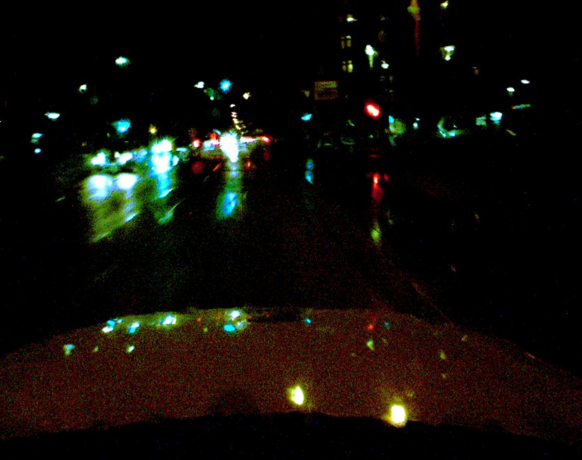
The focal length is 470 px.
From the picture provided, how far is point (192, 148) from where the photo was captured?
1056 inches

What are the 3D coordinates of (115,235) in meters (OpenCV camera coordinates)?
(-2.62, 0.10, 6.96)

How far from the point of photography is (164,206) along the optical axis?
9673 millimetres

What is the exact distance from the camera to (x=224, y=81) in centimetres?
3617

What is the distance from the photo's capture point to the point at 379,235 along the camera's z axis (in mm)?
6816

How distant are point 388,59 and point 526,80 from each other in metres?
17.5

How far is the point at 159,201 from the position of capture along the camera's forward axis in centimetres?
1052

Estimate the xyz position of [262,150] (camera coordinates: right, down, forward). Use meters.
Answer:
(-2.46, -6.39, 38.45)

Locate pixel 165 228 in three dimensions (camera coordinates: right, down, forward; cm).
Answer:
(-201, -1, 748)

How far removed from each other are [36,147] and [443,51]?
162ft

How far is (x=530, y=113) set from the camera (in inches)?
2713

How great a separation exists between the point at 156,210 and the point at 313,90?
70.2ft

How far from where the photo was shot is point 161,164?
26.6 m

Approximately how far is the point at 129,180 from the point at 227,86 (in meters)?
16.6

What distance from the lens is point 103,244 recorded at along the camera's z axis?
21.4 ft

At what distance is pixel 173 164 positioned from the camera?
26.8m
